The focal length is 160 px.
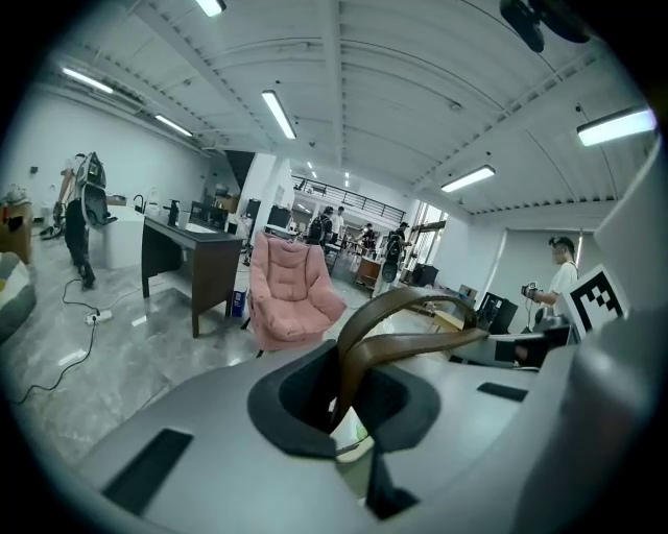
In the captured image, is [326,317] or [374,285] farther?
[374,285]

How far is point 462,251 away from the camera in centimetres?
349.3

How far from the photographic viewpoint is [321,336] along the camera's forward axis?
1.050 meters

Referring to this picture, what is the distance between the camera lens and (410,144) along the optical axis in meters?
2.005

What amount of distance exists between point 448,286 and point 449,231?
180.7 cm

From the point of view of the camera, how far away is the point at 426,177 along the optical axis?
268.4cm

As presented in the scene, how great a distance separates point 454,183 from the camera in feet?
6.496

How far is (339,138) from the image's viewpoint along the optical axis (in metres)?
2.334

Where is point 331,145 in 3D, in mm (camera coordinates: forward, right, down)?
(2836, -68, -2530)

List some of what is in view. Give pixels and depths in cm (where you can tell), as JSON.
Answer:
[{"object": "chair", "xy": [292, 296], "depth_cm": 120.7}, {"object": "strap", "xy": [408, 312]}]

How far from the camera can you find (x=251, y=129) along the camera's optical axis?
7.913 feet

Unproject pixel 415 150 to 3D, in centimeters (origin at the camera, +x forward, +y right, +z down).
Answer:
(209.4, 134.6, -190.8)

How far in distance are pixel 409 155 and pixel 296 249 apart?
8.714 ft

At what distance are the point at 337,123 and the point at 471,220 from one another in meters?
4.006

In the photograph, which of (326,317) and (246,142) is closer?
(326,317)

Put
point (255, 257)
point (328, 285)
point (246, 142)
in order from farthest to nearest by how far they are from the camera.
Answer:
point (246, 142) > point (328, 285) > point (255, 257)

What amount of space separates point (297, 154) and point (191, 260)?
12.027 feet

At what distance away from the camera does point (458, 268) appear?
350.0cm
